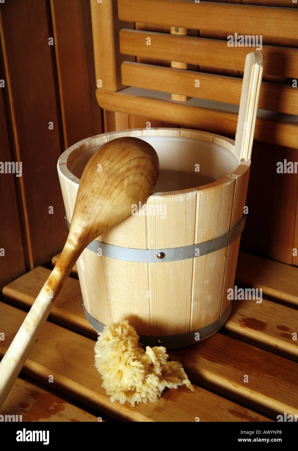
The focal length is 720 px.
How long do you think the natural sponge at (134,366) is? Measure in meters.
0.14m
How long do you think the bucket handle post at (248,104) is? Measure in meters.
0.15m
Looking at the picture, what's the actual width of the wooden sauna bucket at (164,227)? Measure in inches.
9in
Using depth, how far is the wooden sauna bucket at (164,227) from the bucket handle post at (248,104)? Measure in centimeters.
21cm
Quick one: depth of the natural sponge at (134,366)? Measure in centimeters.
92cm
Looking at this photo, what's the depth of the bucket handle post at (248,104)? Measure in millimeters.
964mm
